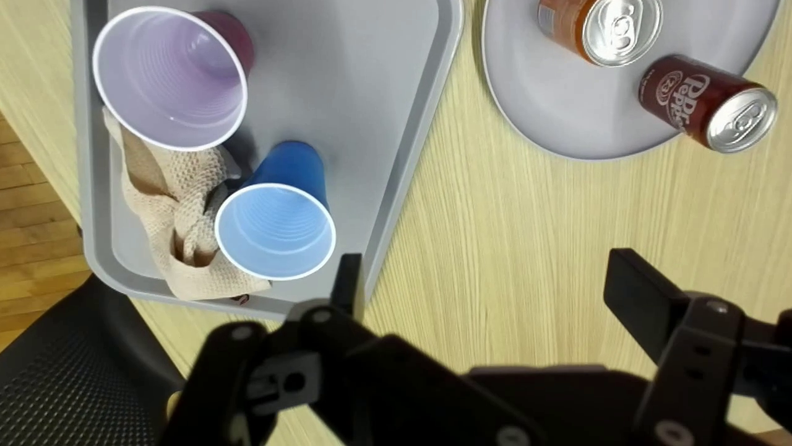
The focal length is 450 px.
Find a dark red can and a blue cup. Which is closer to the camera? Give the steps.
Dark red can: at (710, 103), depth ≈ 35.0 cm
Blue cup: at (273, 222), depth ≈ 41.8 cm
Compare the depths: 35.0 < 41.8
Closer to the camera: dark red can
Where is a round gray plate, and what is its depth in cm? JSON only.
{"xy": [565, 100], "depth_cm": 43.8}
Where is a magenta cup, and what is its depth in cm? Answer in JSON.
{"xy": [171, 53], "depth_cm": 36.1}
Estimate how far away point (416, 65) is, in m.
0.412
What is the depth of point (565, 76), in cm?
42.7
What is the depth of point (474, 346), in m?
0.613
